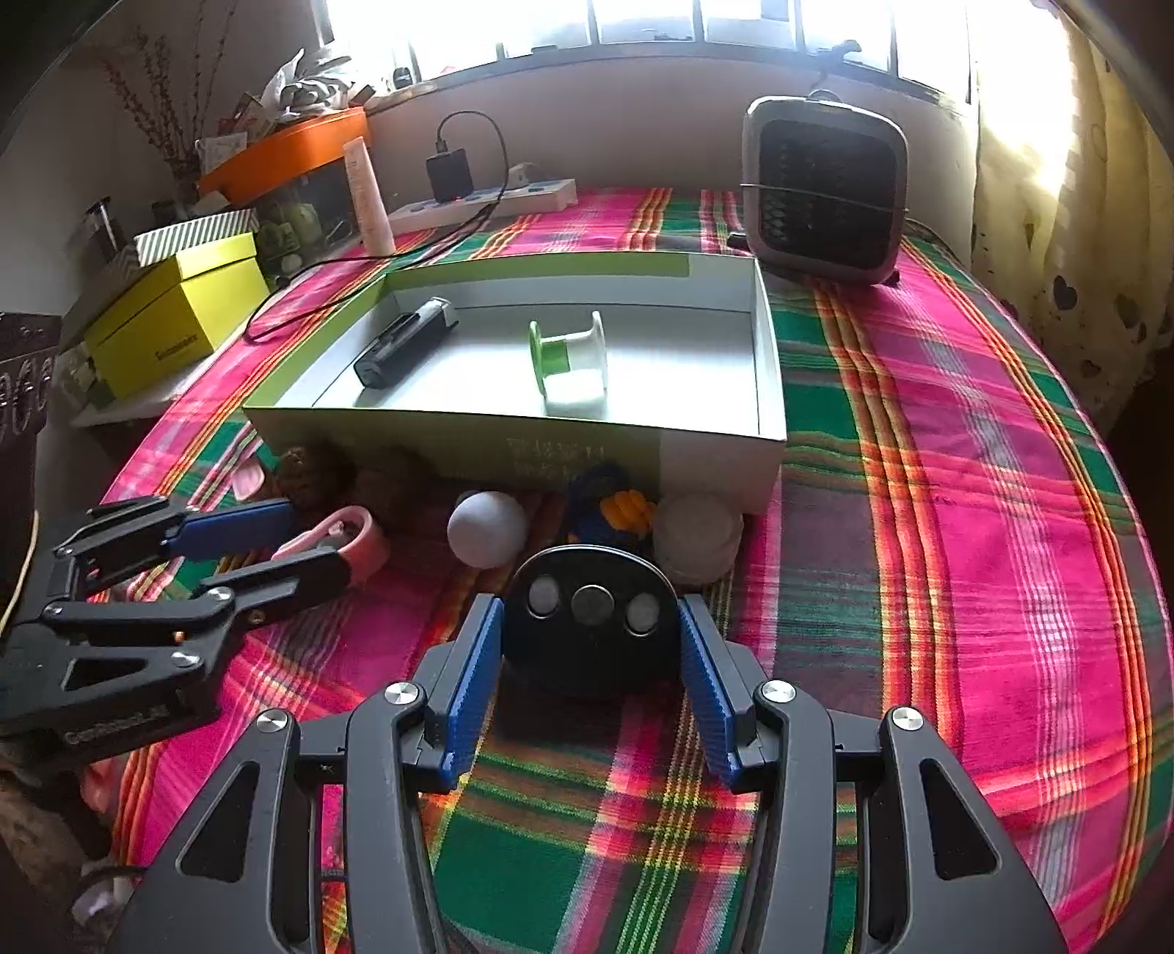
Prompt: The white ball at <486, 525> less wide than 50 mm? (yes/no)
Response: Yes

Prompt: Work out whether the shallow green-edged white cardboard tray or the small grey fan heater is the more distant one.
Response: The small grey fan heater is the more distant one.

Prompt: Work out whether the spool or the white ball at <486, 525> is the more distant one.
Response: The spool is further away.

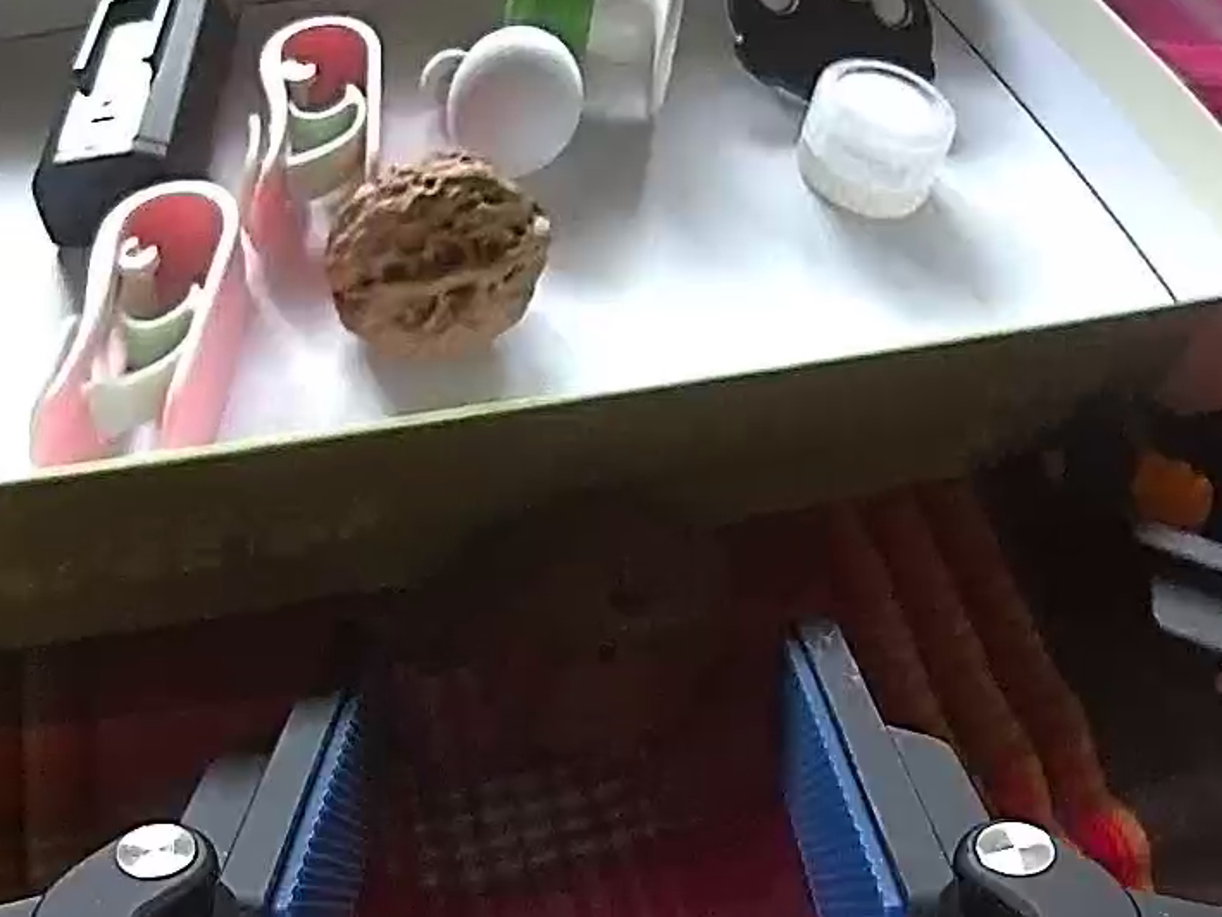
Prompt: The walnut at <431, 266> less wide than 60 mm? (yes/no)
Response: Yes

